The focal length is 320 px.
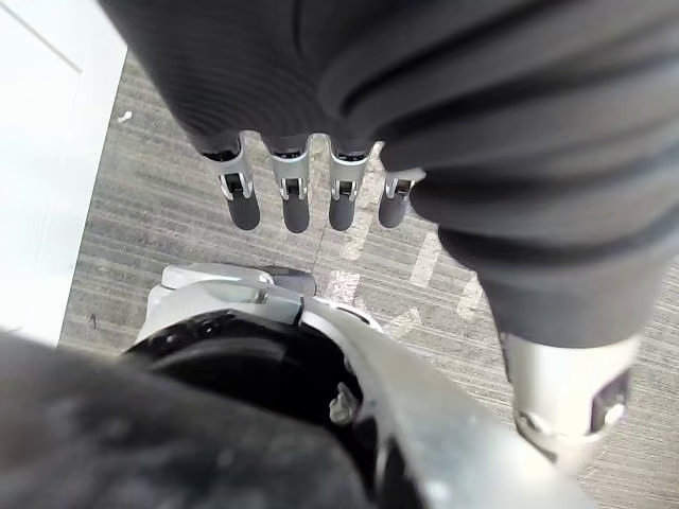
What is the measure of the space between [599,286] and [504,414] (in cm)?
79.7

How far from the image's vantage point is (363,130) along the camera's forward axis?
0.08 metres

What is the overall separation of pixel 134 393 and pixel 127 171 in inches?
26.64

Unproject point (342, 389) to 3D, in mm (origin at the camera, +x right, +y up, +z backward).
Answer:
(-2, -36, -90)

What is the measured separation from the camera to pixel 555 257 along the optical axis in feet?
0.20

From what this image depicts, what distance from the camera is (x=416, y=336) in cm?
68.4

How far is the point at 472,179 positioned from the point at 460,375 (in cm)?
72.0

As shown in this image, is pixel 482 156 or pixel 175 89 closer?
pixel 482 156

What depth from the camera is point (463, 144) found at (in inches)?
2.63

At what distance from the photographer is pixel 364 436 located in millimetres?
65

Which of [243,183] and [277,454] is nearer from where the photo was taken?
[277,454]

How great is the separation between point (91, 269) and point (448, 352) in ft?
2.39

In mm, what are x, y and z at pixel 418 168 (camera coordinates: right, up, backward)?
(17, 23, -77)

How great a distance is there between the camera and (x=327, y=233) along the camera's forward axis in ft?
2.13

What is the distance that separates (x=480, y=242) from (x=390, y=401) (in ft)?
0.15

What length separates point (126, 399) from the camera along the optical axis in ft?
0.20

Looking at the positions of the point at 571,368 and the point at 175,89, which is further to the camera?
the point at 175,89

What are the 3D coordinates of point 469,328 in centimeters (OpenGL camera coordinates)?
(26.4, -14.1, -69.7)

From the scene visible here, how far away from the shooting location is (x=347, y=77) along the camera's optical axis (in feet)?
0.21

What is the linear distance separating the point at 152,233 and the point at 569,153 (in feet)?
2.25

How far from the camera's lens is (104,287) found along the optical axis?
610 millimetres

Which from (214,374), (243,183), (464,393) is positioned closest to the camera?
(464,393)

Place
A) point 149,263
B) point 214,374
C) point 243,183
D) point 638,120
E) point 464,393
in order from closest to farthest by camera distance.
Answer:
point 638,120
point 464,393
point 214,374
point 243,183
point 149,263
